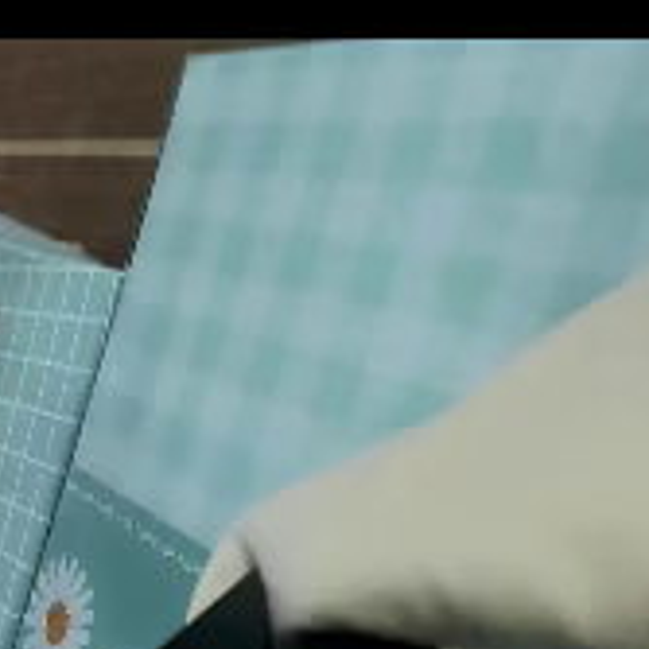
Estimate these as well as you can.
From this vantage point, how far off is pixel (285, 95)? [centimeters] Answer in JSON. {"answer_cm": 67.1}
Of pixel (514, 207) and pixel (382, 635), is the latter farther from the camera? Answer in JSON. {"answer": false}
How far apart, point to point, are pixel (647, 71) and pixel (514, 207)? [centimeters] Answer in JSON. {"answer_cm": 9.0}
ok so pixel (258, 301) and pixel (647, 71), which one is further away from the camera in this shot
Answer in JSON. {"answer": "pixel (258, 301)"}
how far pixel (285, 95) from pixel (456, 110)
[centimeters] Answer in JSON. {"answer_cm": 16.5}
